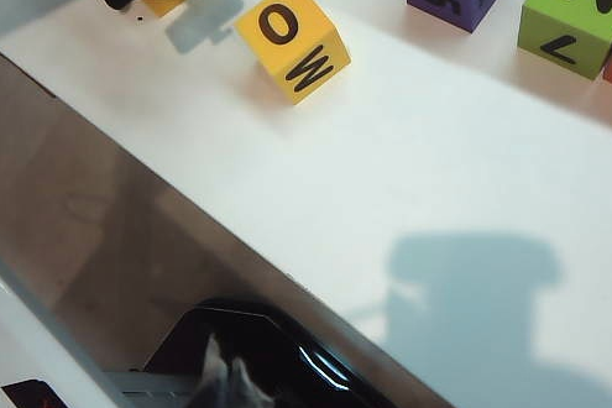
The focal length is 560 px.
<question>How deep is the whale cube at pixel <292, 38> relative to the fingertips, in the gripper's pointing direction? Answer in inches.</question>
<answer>For the fingertips to be even with the whale cube at pixel <292, 38>, the arm must advance 11.1in.</answer>
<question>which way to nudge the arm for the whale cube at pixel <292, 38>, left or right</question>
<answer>In the photo, the whale cube at pixel <292, 38> is found to the right of the gripper.</answer>
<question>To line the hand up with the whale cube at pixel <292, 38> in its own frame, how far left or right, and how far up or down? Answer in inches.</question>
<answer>Aligning the claw with the whale cube at pixel <292, 38> in the gripper's frame takes 0.4in right and 1.5in down.</answer>
